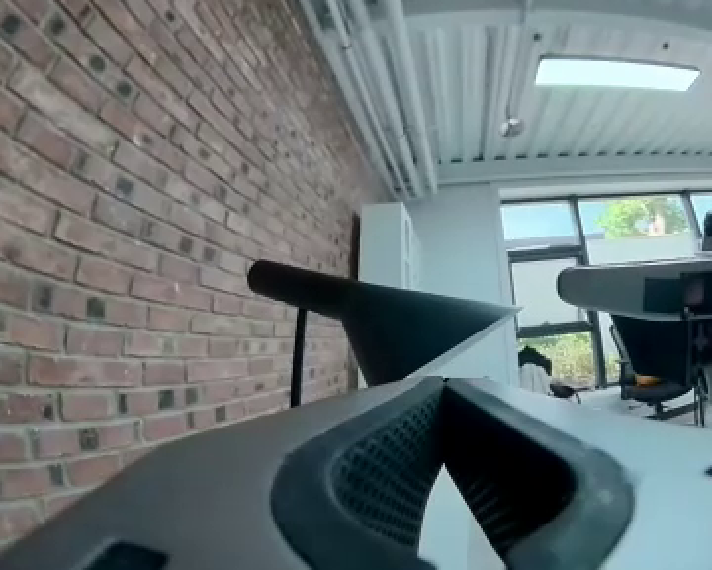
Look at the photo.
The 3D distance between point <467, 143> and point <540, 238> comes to 1.36 m.
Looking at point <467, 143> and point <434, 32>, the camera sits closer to point <434, 32>.
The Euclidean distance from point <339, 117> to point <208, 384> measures 1.55 m.
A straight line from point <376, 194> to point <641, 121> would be 2.77 m long.
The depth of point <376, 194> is 2.44 m.
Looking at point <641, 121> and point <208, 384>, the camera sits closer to point <208, 384>.
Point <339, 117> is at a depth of 1.66 m.
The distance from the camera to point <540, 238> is 2.85 m.
